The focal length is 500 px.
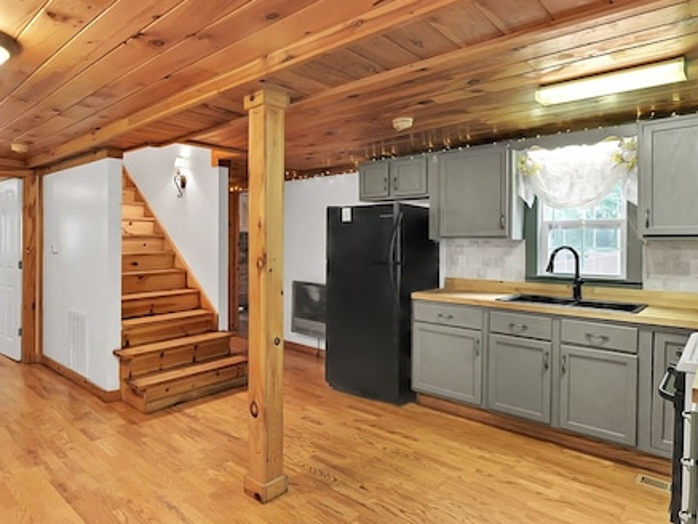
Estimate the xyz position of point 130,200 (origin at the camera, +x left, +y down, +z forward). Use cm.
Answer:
(237, -66, 519)

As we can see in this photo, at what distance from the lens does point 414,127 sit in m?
3.59

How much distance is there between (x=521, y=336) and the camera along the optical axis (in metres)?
3.60

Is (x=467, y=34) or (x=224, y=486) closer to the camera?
(x=467, y=34)

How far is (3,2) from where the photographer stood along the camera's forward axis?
66.4 inches

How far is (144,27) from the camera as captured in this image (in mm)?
1949

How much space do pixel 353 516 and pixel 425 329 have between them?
6.24 feet

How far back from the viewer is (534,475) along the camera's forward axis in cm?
299

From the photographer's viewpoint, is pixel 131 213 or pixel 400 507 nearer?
pixel 400 507

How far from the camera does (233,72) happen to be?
2.48 meters

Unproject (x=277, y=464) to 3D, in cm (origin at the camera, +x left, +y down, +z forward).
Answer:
(39, 107, 259)

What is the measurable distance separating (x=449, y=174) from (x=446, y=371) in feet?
5.19

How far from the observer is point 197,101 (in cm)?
272

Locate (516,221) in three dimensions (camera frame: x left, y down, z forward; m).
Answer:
(-1.26, -0.30, 4.02)

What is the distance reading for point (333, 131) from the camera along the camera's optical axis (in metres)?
3.72

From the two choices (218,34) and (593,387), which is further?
(593,387)

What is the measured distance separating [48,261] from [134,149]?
1.76 metres

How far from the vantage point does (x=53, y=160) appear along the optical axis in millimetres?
4439

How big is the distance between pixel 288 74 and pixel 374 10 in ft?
2.09

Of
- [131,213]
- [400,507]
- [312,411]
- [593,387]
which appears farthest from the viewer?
[131,213]

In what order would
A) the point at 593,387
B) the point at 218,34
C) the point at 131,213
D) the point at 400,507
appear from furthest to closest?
the point at 131,213
the point at 593,387
the point at 400,507
the point at 218,34

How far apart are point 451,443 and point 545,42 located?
95.9 inches

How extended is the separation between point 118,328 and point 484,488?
3.01 meters
